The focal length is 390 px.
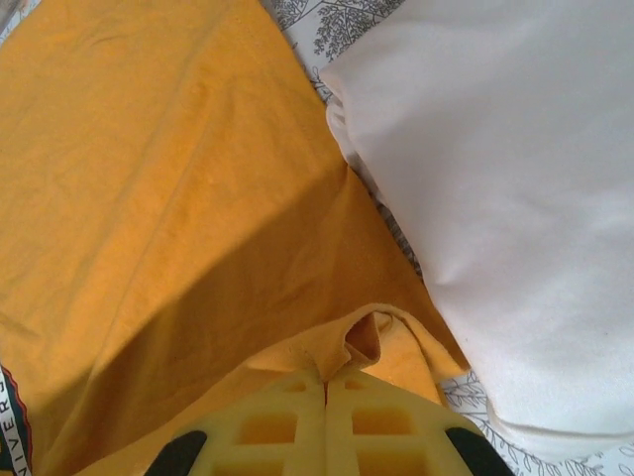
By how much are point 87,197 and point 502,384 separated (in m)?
0.28

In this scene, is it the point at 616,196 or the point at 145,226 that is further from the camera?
the point at 145,226

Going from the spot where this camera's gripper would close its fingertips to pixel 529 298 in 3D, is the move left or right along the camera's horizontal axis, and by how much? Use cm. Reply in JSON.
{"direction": "right", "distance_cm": 7.1}

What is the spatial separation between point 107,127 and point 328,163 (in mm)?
170

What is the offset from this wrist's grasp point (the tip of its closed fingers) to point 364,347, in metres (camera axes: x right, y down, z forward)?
(0.011, -0.006, 0.010)

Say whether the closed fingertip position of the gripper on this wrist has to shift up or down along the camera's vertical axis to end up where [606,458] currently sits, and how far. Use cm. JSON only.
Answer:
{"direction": "down", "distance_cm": 5.2}

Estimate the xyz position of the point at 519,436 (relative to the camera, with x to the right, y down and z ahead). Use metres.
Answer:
(0.069, 0.069, 0.133)

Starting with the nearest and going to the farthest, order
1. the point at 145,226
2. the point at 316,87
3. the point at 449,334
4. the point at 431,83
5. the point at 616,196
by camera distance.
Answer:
1. the point at 616,196
2. the point at 431,83
3. the point at 449,334
4. the point at 316,87
5. the point at 145,226

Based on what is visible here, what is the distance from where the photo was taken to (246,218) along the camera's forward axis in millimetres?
220

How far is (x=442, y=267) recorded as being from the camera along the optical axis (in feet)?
0.48

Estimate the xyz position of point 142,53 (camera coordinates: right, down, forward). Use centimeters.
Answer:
(-11.9, -12.4, 25.7)

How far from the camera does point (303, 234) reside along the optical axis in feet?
0.68

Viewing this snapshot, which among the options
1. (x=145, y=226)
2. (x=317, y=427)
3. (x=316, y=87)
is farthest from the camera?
(x=145, y=226)

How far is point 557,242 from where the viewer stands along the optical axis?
13.2cm

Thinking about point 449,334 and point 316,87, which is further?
point 316,87

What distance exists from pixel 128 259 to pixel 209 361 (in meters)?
0.09

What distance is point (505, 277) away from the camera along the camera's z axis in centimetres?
13.6

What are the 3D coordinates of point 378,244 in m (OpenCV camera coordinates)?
(0.029, 0.003, 0.188)

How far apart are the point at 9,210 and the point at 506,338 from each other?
1.198 ft

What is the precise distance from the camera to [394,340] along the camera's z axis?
0.502 ft

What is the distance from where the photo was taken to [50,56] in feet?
0.96

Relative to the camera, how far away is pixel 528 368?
13.0 centimetres

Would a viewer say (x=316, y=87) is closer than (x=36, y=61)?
Yes

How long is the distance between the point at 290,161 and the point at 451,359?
0.13m

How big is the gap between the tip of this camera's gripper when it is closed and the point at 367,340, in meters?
0.02

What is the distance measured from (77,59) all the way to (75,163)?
77mm

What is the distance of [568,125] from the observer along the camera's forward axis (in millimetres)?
132
